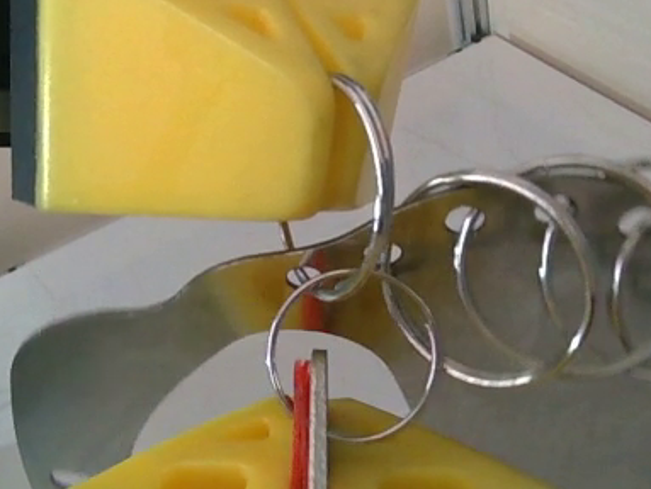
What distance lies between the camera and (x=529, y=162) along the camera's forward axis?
2.159 feet

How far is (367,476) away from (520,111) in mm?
694

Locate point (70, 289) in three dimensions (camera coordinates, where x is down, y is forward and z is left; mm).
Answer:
(46, 687, 263)

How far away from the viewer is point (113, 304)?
25.82 inches

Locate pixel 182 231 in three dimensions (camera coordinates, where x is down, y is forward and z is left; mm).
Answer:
(-14, 707, 151)

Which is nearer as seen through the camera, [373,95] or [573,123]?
[373,95]

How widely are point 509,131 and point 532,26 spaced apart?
0.173 m

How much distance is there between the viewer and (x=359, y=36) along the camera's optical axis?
75 millimetres

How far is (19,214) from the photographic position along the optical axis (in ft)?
2.514

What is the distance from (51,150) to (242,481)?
0.141 ft

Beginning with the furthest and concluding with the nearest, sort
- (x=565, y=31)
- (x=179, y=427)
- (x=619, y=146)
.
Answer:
(x=565, y=31) > (x=619, y=146) > (x=179, y=427)

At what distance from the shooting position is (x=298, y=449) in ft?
0.233

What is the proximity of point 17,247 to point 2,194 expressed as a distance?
7.7cm

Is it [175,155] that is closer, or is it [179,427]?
[175,155]

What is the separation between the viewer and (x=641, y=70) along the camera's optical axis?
0.655 metres

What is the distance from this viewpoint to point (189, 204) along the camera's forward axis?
73 mm

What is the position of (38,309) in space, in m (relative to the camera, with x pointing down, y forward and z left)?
(0.066, 0.677, 0.292)

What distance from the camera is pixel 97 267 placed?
0.700m

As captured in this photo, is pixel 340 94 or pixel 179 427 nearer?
pixel 340 94

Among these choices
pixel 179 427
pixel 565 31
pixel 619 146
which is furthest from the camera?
pixel 565 31

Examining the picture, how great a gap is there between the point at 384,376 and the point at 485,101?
364 mm

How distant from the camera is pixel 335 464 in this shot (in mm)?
74
